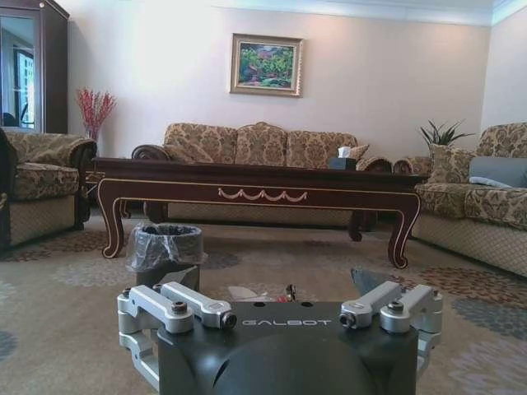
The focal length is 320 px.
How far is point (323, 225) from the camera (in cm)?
286.3
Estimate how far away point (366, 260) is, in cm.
184.2
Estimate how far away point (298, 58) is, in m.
3.605
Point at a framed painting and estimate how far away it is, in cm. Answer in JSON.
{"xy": [266, 62], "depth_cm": 359.6}
